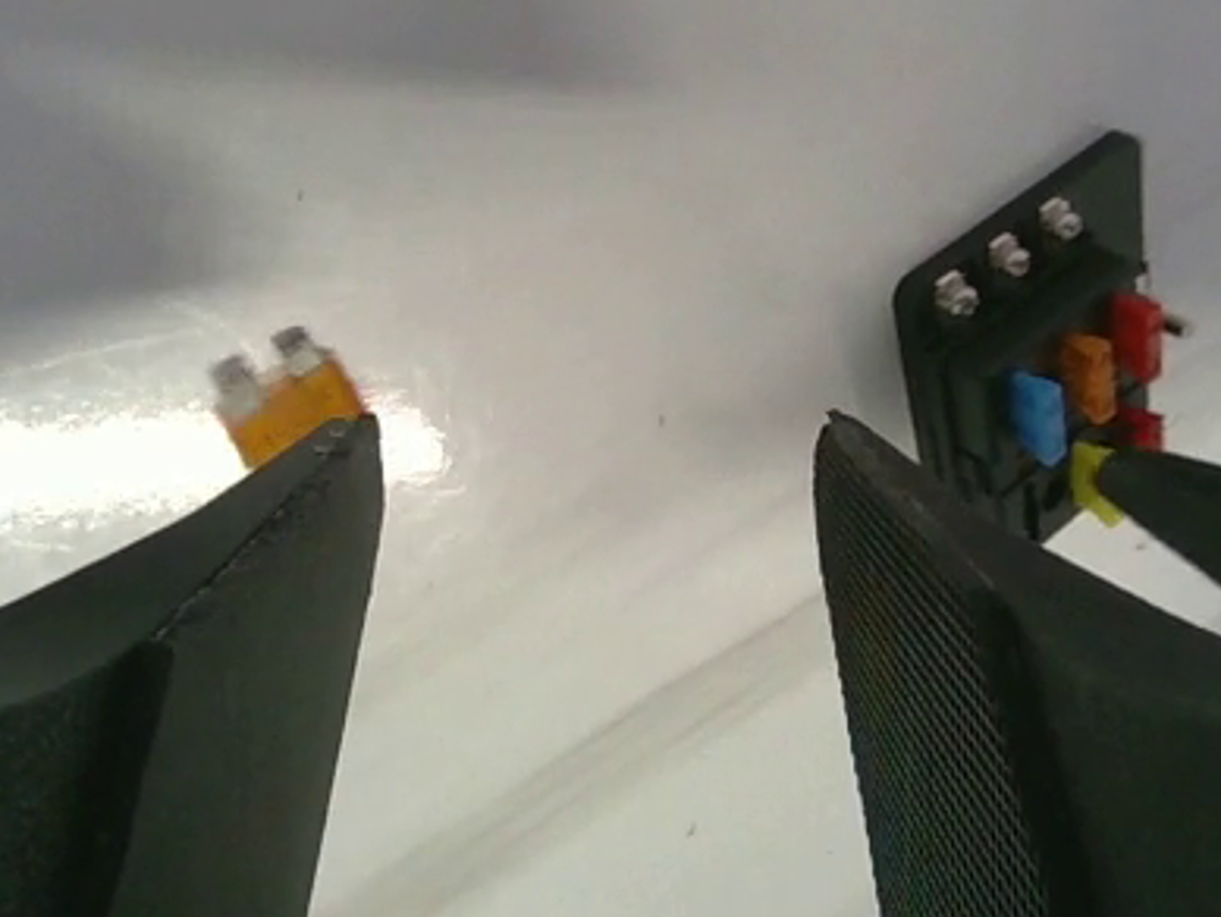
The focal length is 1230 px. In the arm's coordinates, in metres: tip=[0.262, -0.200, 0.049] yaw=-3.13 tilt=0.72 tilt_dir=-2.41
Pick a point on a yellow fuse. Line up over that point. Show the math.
Yellow fuse: at (271, 409)
Where the gripper would land: (395, 303)
Error right in the picture ~ -0.020 m
Error up in the picture ~ -0.012 m
Picture right, in the arm's axes = (cos(yaw), sin(yaw)) = (cos(-3.13), sin(-3.13)) = (-1.000, -0.012)
Picture up, in the arm's axes = (-sin(yaw), cos(yaw)) = (0.012, -1.000)
Move = error right * picture right + error up * picture up = -0.020 * (-1.000, -0.012) + (-0.012) * (0.012, -1.000) = (0.020, 0.012) m
New position = tip + move = (0.262, -0.200) + (0.020, 0.012) = (0.282, -0.188) m
Length of the move = sqrt(0.020**2 + 0.012**2) = 0.023 m
Lined up to begin with (within 0.02 m)? 0.023 >= 0.02, so no
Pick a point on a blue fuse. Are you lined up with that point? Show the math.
Blue fuse: at (1040, 416)
Where the gripper would land: (395, 303)
Error right in the picture ~ 0.118 m
Error up in the picture ~ -0.043 m
Picture right, in the arm's axes = (cos(yaw), sin(yaw)) = (cos(-3.13), sin(-3.13)) = (-1.000, -0.012)
Picture up, in the arm's axes = (-sin(yaw), cos(yaw)) = (0.012, -1.000)
Move = error right * picture right + error up * picture up = 0.118 * (-1.000, -0.012) + (-0.043) * (0.012, -1.000) = (-0.119, 0.042) m
New position = tip + move = (0.262, -0.200) + (-0.119, 0.042) = (0.143, -0.158) m
Length of the move = sqrt((-0.119)**2 + 0.042**2) = 0.126 m
Lined up (within 0.02 m)? 0.126 >= 0.02, so no
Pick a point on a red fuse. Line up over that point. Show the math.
Red fuse: at (1137, 315)
Where the gripper would land: (395, 303)
Error right in the picture ~ 0.146 m
Error up in the picture ~ -0.030 m
Picture right, in the arm's axes = (cos(yaw), sin(yaw)) = (cos(-3.13), sin(-3.13)) = (-1.000, -0.012)
Picture up, in the arm's axes = (-sin(yaw), cos(yaw)) = (0.012, -1.000)
Move = error right * picture right + error up * picture up = 0.146 * (-1.000, -0.012) + (-0.030) * (0.012, -1.000) = (-0.146, 0.028) m
New position = tip + move = (0.262, -0.200) + (-0.146, 0.028) = (0.116, -0.172) m
Length of the move = sqrt((-0.146)**2 + 0.028**2) = 0.149 m
Lined up to begin with (within 0.02 m)? 0.149 >= 0.02, so no
